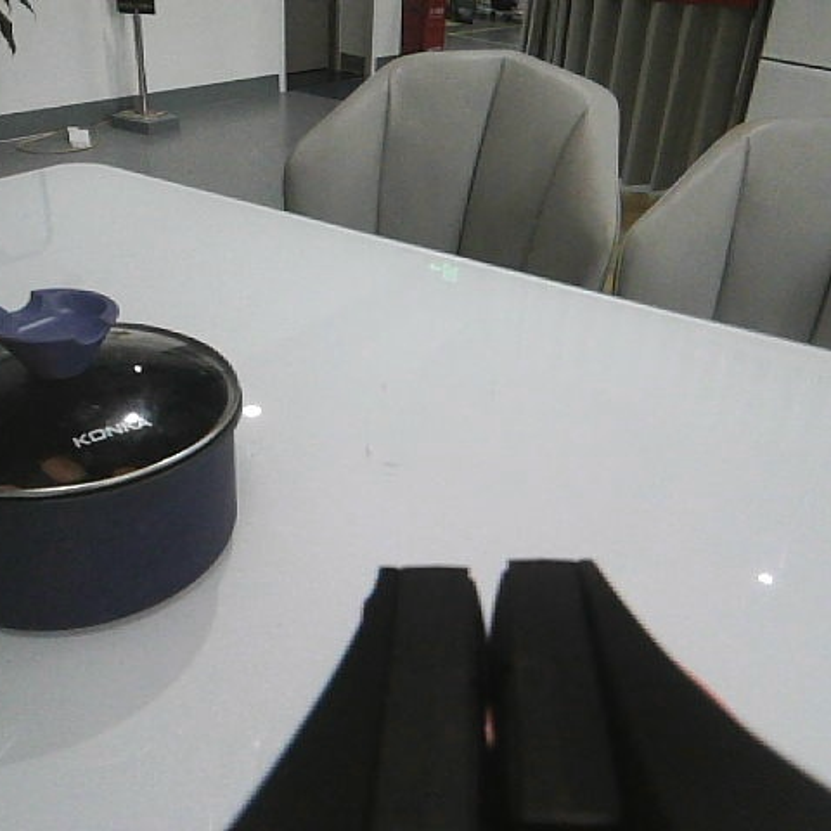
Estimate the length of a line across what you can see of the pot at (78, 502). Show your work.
True size ~ 16.6 cm
Opposite edges: (79, 291), (79, 627)
Apparent size = 627 - 291 = 336 px
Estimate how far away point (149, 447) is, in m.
0.401
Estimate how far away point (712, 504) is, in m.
0.564
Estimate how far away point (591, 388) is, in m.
0.689
